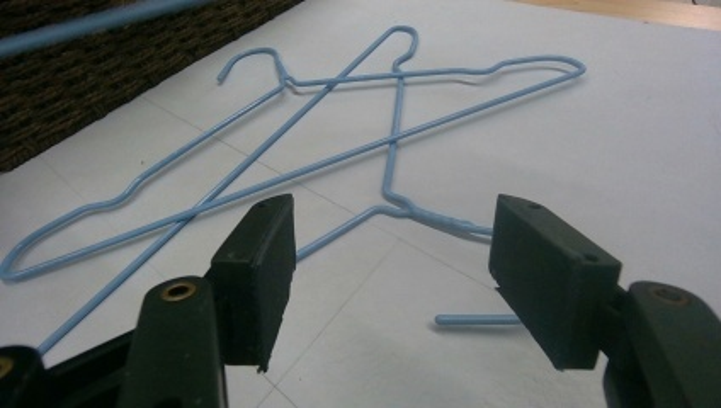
At what distance from the camera does point 385,182 appear?
(A) 110 millimetres (B) 54 millimetres (C) 453 millimetres (D) 223 millimetres
D
I'd like to know the distance between point 393,147 and point 589,208.
(A) 232 millimetres (B) 118 millimetres
B
Kindly provide the distance between point 478,107 and point 165,114.
(A) 249 millimetres (B) 356 millimetres
A
